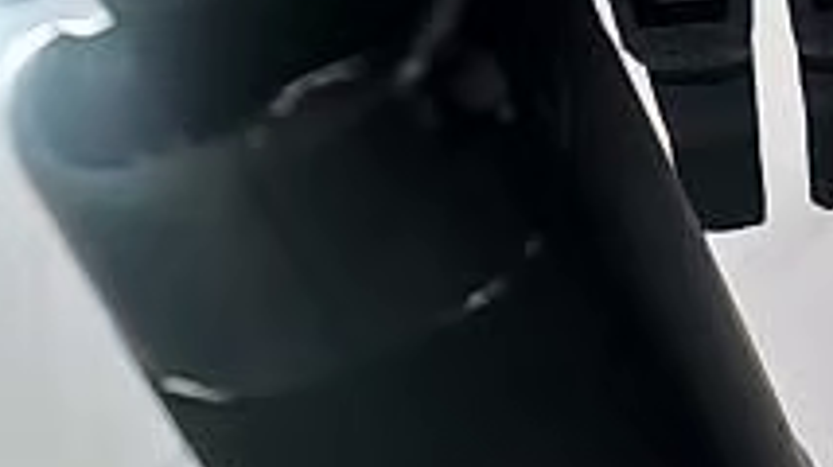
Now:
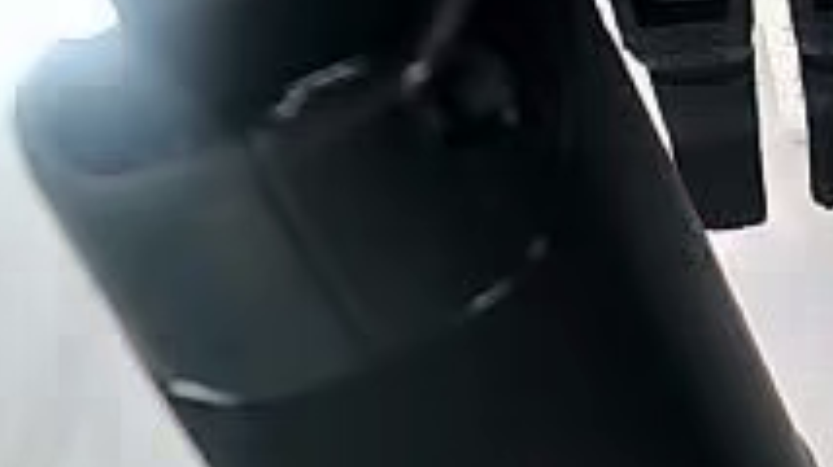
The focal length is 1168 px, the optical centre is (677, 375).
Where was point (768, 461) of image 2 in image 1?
on the gripper
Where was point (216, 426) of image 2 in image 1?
on the gripper
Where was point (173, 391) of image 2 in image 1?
on the gripper
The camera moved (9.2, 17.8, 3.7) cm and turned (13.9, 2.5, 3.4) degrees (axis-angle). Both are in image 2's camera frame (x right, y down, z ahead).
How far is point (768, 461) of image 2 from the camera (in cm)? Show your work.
In image 1: it moves with the camera, so can't triangulate
Depth ~ 6.9 cm
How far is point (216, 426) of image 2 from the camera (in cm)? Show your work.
In image 1: it moves with the camera, so can't triangulate
Depth ~ 6.2 cm
